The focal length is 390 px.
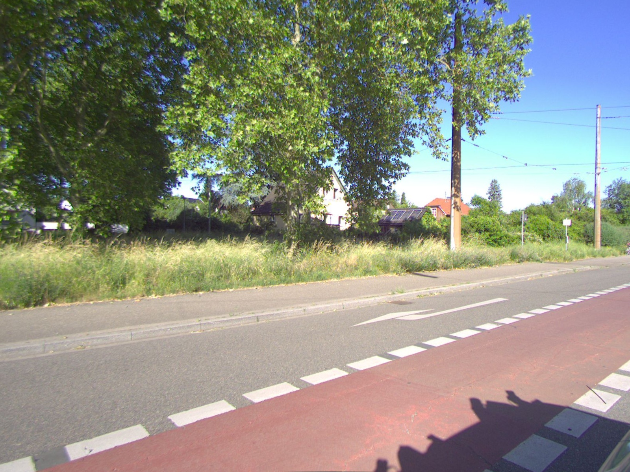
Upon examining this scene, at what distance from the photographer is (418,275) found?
40.2 feet

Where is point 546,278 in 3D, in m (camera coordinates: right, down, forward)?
(8.03, 1.42, 13.19)

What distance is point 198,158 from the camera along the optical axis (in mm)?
12647

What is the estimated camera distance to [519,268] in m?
15.3

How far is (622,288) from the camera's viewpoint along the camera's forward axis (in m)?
10.6

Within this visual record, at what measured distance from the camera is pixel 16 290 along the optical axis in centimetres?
690

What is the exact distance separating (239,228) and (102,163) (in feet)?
87.2

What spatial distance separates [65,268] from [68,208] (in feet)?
33.4

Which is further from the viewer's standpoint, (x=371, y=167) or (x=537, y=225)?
(x=537, y=225)

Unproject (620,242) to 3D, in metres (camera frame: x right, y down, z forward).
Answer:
(24.52, 0.49, 30.27)

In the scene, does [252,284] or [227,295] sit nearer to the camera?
[227,295]

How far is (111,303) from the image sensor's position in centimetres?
742

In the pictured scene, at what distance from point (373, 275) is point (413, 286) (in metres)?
1.91

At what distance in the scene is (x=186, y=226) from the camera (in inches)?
1801

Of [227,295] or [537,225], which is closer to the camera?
[227,295]

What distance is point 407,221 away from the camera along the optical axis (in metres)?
34.3

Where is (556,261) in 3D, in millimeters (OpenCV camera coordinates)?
(11929, 1222, 18723)

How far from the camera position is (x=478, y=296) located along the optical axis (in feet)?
30.3

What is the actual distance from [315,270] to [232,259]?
2.30 m

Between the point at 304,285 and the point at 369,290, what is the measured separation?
1.63 m

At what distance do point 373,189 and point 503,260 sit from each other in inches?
265

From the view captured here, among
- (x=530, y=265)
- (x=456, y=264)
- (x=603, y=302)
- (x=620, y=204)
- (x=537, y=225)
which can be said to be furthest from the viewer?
(x=620, y=204)

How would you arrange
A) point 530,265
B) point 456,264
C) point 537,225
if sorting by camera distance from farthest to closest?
point 537,225, point 530,265, point 456,264
